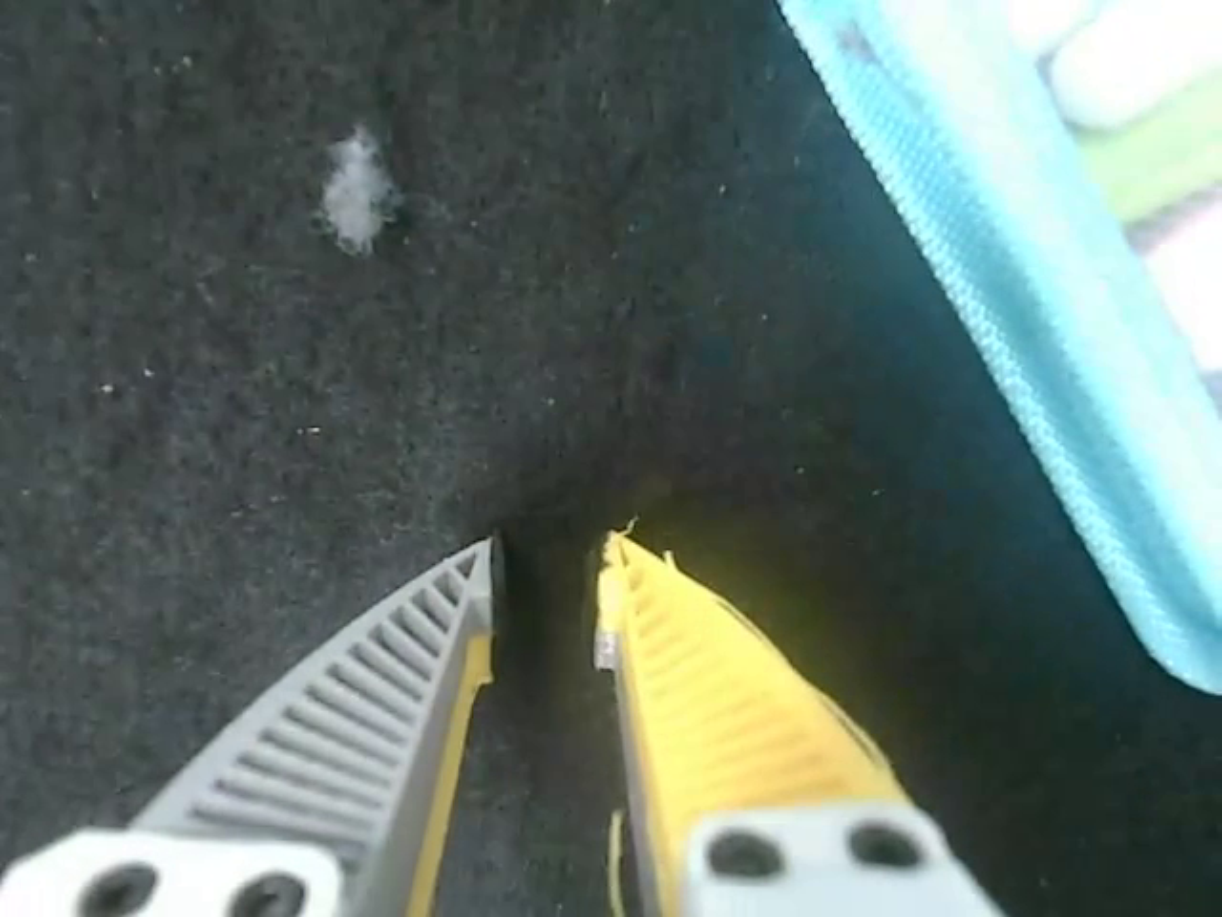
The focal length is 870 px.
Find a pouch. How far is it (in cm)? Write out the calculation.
Pixel: (1012, 308)
Opposite edges: (982, 357), (1143, 265)
Size in the image = sqrt((1143 - 982)**2 + (357 - 265)**2) = 185 px
True size ~ 2.2 cm
Depth = focal length * true size / size in the image = 870 * 2.2 / 185 = 10.3 cm
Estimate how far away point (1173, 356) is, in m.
0.091
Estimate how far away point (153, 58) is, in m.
0.104
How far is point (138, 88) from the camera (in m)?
0.105
